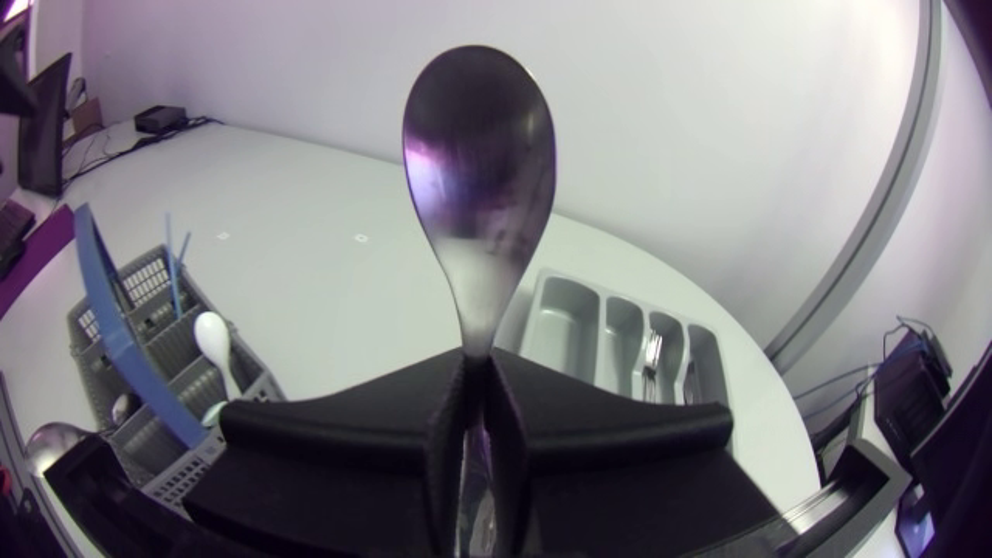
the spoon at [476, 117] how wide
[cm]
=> 3.3 cm, roughly.
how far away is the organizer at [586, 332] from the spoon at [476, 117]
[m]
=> Approximately 0.392 m.
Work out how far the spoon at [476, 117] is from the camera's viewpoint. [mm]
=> About 74 mm.
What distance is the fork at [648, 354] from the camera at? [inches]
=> 16.8 in.
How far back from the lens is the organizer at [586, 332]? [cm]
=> Close to 42.2 cm.
